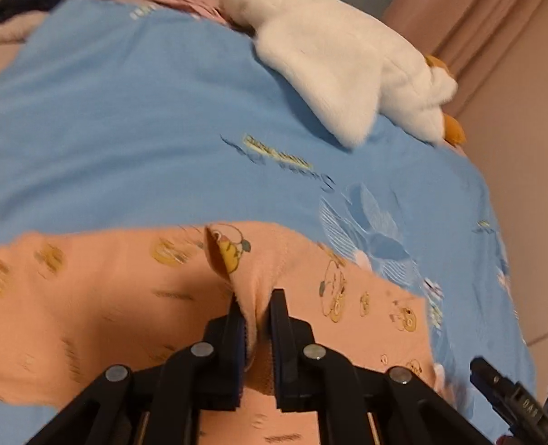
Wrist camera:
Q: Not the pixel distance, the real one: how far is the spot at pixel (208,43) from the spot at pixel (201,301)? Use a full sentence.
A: The distance from the spot at pixel (208,43) to the spot at pixel (201,301) is 0.391 m.
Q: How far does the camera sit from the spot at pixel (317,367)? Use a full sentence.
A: The spot at pixel (317,367) has a depth from the camera of 0.070 m.
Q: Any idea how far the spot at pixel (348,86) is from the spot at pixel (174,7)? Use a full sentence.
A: In the real scene, the spot at pixel (348,86) and the spot at pixel (174,7) are separated by 0.385 m, point to point.
